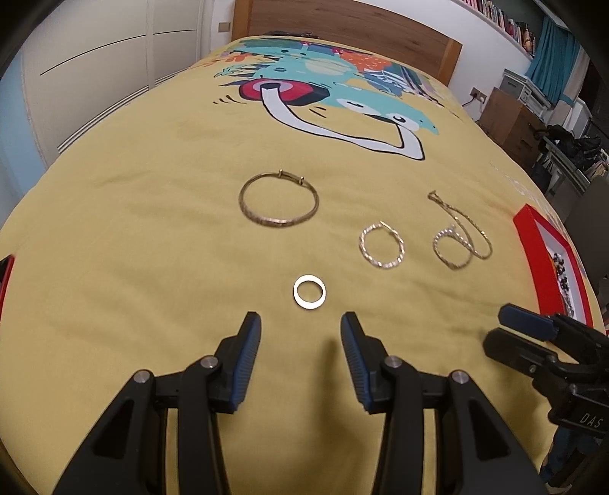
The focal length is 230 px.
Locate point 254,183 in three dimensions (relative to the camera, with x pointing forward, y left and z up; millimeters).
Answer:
(208, 44, 68)

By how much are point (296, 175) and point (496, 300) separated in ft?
0.785

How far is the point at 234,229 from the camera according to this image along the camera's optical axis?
17.5cm

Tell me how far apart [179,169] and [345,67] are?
3.112 feet

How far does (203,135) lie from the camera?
0.839 feet

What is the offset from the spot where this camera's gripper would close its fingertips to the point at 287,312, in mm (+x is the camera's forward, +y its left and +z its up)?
(15, 9, 0)

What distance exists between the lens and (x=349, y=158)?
0.251 meters

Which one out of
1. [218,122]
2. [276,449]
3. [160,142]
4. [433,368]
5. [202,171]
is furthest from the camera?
[218,122]

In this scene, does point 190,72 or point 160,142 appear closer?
point 160,142

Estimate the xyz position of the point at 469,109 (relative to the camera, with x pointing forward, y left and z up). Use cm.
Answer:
(125.3, -137.5, 121.3)

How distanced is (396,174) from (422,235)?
0.092m

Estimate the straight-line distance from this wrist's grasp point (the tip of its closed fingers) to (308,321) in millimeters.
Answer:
15

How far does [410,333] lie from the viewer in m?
0.146

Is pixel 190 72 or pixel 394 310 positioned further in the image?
pixel 190 72

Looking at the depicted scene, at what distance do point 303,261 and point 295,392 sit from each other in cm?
9.0

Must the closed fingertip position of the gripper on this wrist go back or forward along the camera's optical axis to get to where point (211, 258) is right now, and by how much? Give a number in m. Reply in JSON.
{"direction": "forward", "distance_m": 0.028}

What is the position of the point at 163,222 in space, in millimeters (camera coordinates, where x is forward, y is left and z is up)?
(171, 115, 29)

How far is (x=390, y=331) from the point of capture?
14.6cm

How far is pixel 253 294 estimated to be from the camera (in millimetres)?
148

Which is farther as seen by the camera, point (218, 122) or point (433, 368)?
point (218, 122)

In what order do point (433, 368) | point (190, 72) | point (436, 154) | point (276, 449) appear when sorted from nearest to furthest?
1. point (276, 449)
2. point (433, 368)
3. point (436, 154)
4. point (190, 72)

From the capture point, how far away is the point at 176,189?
195 mm

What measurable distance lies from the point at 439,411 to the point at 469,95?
2164 millimetres

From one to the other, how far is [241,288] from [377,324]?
9.4 cm

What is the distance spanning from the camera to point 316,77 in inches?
20.20

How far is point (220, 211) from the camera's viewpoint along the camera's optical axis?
0.184 meters

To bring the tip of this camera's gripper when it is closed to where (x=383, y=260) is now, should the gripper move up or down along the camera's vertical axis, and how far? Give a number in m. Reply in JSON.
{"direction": "up", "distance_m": 0.032}
